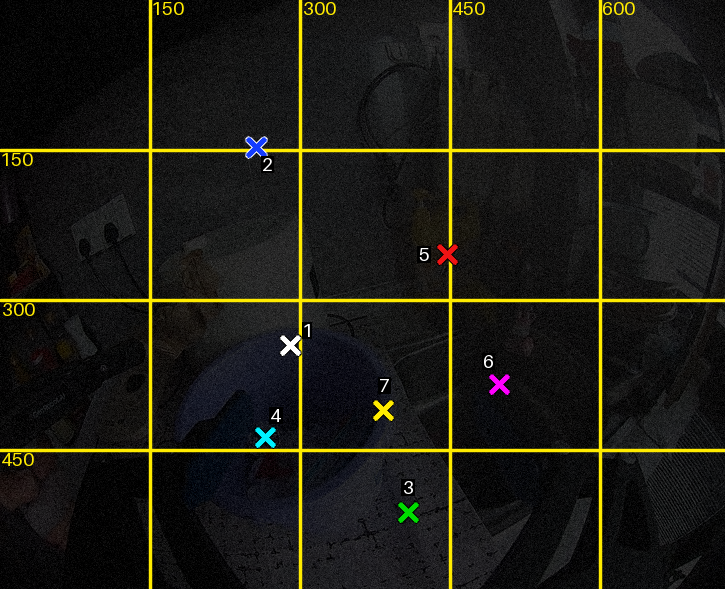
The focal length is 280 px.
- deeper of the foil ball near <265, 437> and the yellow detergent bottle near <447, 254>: yellow detergent bottle
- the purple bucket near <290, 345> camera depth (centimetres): 29
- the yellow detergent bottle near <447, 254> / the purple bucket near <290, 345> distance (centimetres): 35
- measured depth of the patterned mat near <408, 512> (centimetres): 25
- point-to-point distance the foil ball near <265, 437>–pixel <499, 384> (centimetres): 48
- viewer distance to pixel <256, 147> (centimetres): 40
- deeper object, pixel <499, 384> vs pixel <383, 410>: pixel <499, 384>
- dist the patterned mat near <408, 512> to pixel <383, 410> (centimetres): 16
